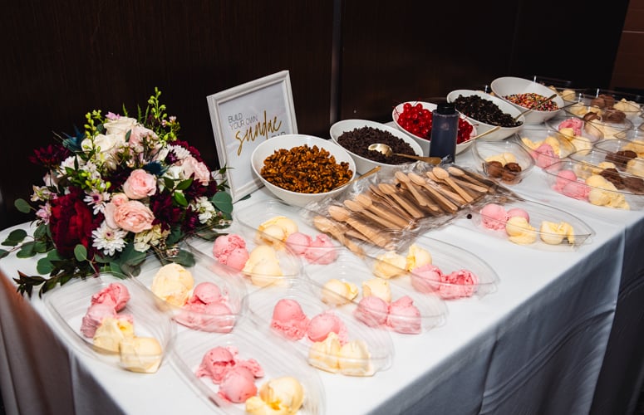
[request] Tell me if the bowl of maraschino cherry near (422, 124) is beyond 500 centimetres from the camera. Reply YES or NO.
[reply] NO
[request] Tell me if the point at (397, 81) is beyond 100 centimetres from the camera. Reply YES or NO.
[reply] YES
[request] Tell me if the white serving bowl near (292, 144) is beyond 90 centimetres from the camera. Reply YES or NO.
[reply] YES
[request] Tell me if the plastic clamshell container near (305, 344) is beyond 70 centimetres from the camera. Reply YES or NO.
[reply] YES
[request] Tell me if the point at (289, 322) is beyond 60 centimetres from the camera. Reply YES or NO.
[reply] YES
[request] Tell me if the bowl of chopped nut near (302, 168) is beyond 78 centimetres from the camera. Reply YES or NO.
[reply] YES
